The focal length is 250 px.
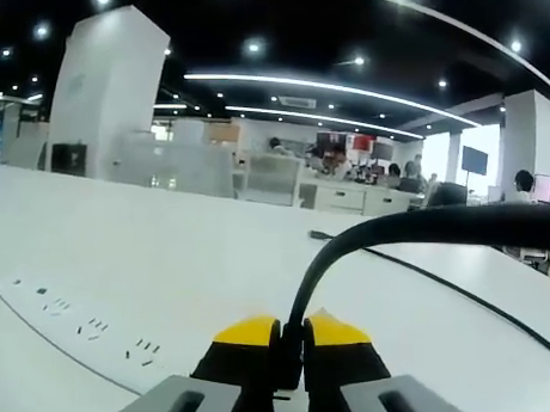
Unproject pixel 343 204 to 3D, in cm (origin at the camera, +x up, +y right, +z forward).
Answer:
(0.7, 55.1, 198.4)

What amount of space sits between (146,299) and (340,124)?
5645 mm

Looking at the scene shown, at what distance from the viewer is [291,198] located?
2.001m

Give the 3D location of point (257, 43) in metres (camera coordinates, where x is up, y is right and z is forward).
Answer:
(2.697, -0.324, 3.585)

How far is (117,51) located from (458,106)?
6144 millimetres

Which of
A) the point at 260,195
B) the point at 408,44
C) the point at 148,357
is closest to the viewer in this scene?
the point at 148,357

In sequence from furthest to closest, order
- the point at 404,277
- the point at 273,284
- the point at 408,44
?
the point at 408,44, the point at 404,277, the point at 273,284

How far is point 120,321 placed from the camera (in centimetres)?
14.4

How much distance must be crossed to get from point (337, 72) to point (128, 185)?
470.1 cm

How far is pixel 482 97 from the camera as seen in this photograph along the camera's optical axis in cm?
334.0

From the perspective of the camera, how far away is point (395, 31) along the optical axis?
2.514 m

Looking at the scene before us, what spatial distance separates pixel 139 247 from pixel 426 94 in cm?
566.9

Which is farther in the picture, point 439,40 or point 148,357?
point 439,40

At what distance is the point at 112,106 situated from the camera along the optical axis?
2.154 metres

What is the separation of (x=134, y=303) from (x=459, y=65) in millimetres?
4458

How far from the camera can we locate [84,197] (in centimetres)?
46.6

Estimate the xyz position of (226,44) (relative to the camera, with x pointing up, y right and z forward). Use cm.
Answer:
(277.0, -87.7, 367.6)

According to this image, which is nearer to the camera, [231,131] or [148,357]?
[148,357]

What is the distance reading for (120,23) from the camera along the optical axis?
6.004 ft

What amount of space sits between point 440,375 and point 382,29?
12.218 ft

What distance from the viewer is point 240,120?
5.404 meters

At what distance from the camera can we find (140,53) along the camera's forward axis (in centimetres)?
231.0

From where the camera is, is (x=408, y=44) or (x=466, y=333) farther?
(x=408, y=44)
